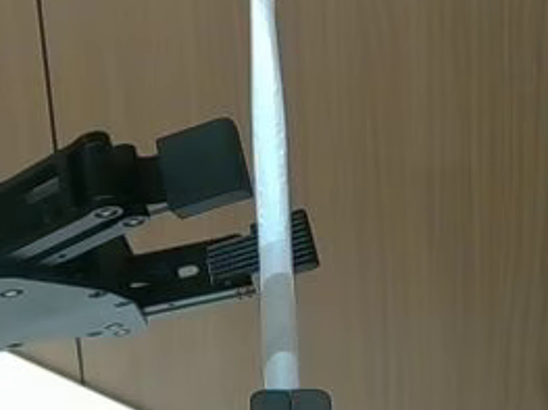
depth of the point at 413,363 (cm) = 47.6
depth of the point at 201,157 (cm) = 18.1
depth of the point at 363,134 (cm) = 46.4
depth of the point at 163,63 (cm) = 56.4
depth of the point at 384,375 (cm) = 49.3
